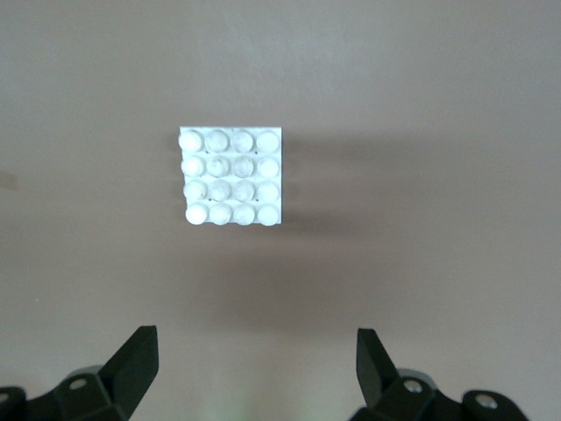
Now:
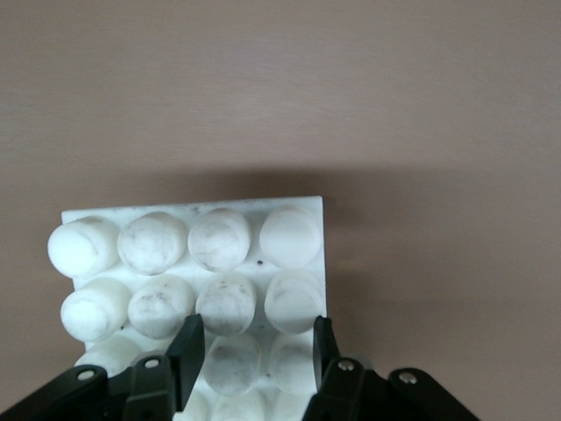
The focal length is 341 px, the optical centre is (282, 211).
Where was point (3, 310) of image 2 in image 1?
[154, 167]
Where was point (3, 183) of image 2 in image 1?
[158, 115]
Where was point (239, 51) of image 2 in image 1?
[252, 67]
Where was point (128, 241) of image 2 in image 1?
[208, 138]
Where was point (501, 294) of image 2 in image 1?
[352, 168]
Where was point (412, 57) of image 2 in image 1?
[317, 73]
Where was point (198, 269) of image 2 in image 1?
[234, 151]
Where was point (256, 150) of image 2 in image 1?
[257, 106]
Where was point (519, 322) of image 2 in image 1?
[359, 180]
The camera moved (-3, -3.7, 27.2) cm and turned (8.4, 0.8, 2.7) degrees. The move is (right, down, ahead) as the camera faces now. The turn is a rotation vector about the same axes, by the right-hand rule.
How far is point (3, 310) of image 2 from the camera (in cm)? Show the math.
Match in image 1: (154, 167)
Lens distortion: small
Without the rotation = (154, 167) rotated by (-8.4, -0.8, -2.7) degrees = (149, 223)
Parallax in x = 149 − 3 = 146 px
Pixels from centre = 149 − 282 = -133 px
Depth = (focal length × move right − pixels from centre × move ahead) / parallax = (341 × (-3) − (-133) × 27.2) / 146 = (-1023 − (-3617.6)) / 146 = 2594.6 / 146 = 17.8 cm
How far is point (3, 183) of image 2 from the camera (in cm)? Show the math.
Match in image 1: (158, 115)
Lens distortion: small
Without the rotation = (158, 115) rotated by (-8.4, -0.8, -2.7) degrees = (153, 173)
Parallax in x = 153 − 3 = 150 px
Pixels from centre = 153 − 282 = -129 px
Depth = (focal length × move right − pixels from centre × move ahead) / parallax = (341 × (-3) − (-129) × 27.2) / 150 = (-1023 − (-3508.8)) / 150 = 2485.8 / 150 = 16.6 cm
